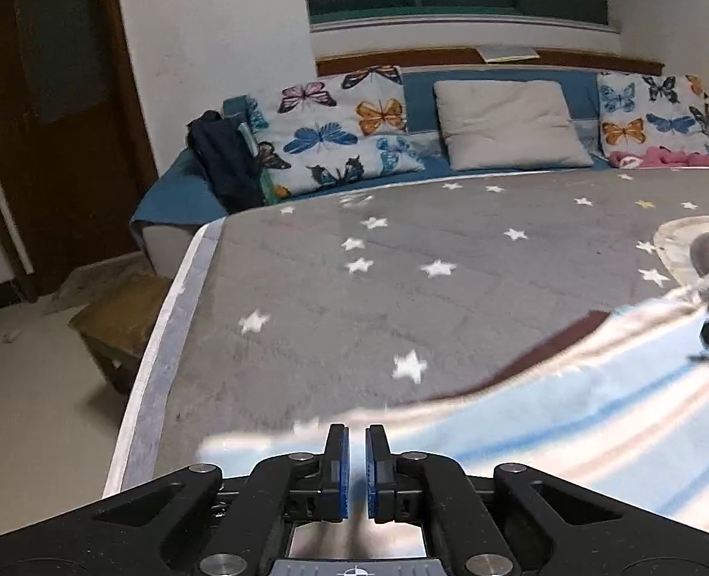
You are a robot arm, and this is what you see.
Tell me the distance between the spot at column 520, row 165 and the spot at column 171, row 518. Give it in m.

1.804m.

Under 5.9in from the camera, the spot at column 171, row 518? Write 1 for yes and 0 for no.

1

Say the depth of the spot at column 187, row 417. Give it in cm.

26.4cm.

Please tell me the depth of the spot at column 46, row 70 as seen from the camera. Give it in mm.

1769mm.

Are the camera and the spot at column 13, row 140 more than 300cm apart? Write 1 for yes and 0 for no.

0

